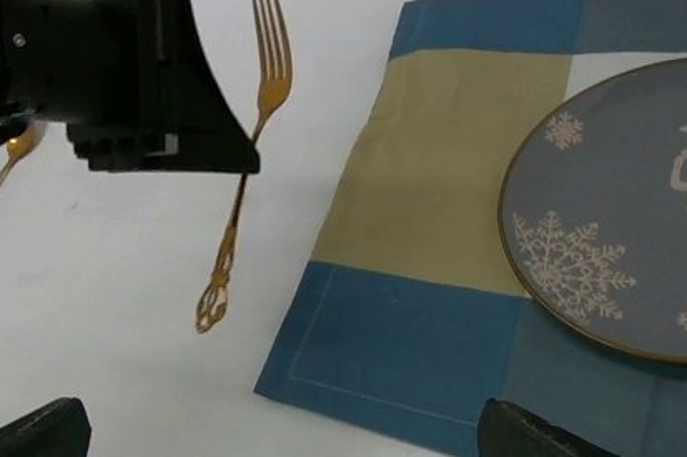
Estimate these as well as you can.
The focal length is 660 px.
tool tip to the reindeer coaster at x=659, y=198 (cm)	35.5
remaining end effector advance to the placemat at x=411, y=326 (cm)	19.9
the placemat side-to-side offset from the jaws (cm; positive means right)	8.6
